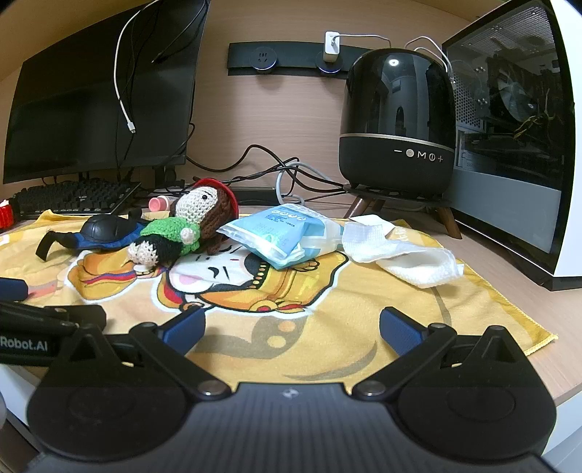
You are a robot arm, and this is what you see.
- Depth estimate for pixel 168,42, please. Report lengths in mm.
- 396 millimetres
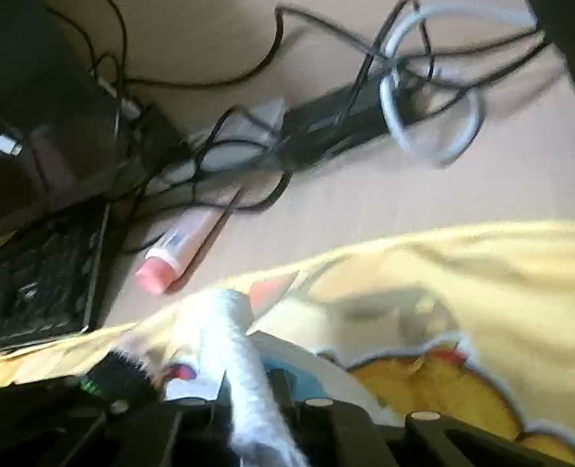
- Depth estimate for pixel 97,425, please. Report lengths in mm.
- 80 millimetres
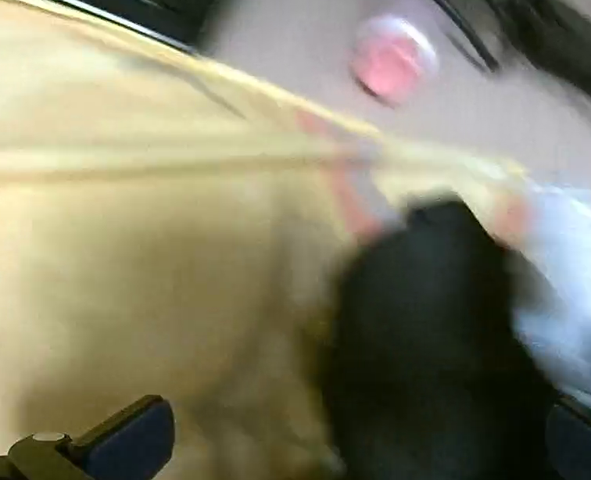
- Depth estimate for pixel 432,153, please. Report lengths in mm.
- 266 millimetres
